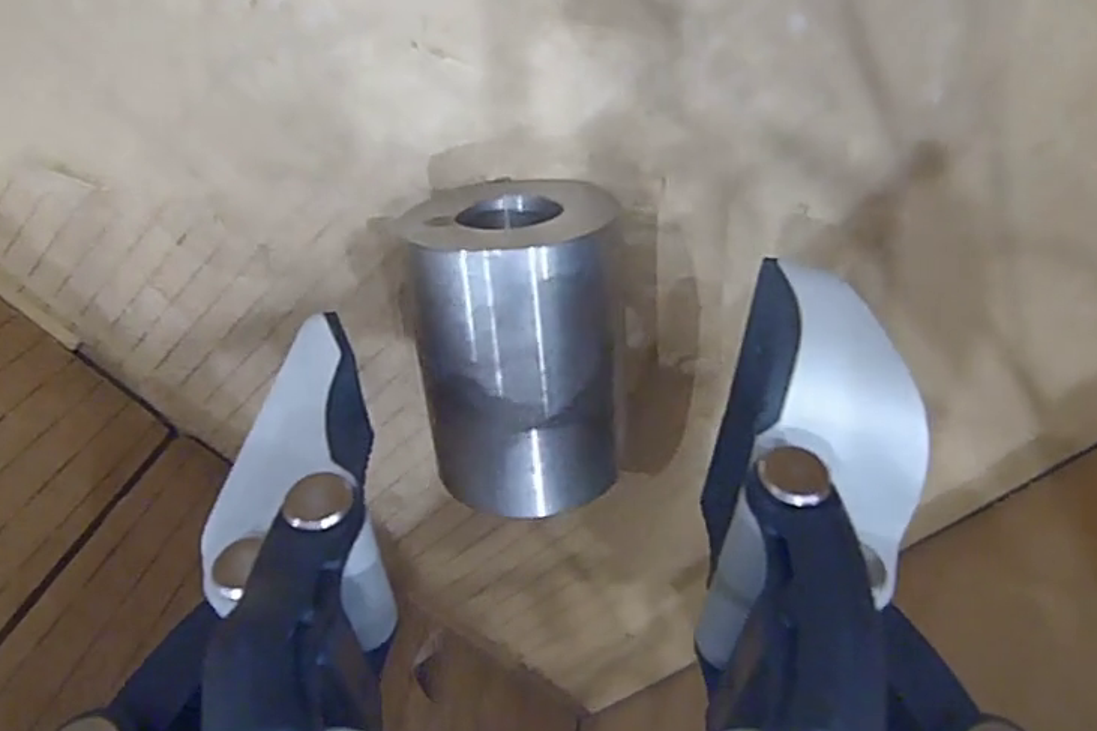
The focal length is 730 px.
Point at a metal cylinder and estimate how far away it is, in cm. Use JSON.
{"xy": [513, 267], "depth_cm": 9.9}
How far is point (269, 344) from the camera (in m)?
0.158
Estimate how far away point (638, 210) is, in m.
0.138
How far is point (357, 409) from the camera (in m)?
0.110
